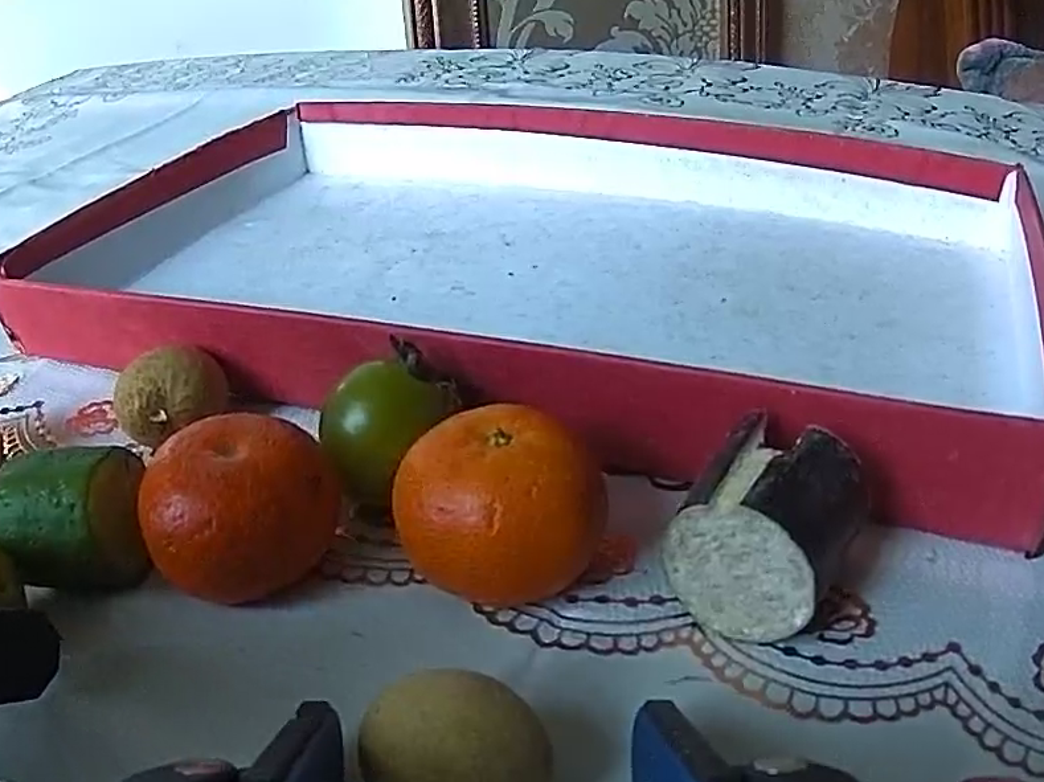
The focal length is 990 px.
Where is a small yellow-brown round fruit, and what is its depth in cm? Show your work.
Position in the image: (449, 746)
Edge pixels: (362, 771), (545, 729)
Apparent span = sqrt((545 - 362)^2 + (771 - 729)^2) = 188 px
Physical span: about 3.0 cm
Distance from the camera = focal length * physical span / apparent span = 990 * 3.0 / 188 = 15.8 cm
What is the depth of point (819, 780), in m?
0.090
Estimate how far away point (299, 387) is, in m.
0.261
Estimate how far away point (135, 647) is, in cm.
19.9
